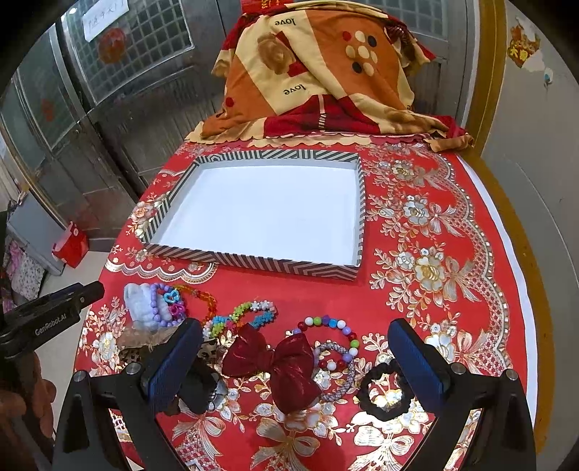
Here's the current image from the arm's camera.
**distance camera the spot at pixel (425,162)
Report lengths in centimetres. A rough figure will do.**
The camera is 38 cm from the spot at pixel (425,162).

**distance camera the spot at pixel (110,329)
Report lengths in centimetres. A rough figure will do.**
The camera is 26 cm from the spot at pixel (110,329).

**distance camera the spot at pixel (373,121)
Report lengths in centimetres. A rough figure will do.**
The camera is 43 cm from the spot at pixel (373,121).

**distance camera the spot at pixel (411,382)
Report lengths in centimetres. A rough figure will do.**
The camera is 8 cm from the spot at pixel (411,382).

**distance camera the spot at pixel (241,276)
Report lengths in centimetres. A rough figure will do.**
The camera is 29 cm from the spot at pixel (241,276).

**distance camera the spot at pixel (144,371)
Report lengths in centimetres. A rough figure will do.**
The camera is 6 cm from the spot at pixel (144,371).

